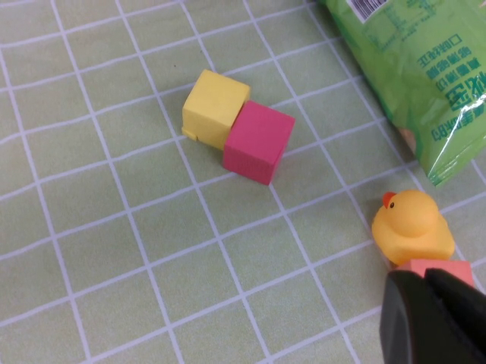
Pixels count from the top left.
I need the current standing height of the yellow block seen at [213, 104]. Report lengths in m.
0.038m.
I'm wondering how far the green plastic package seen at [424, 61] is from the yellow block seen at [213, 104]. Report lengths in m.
0.145m.
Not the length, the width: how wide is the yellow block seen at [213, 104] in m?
0.035m.
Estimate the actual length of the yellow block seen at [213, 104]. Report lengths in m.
0.050m.
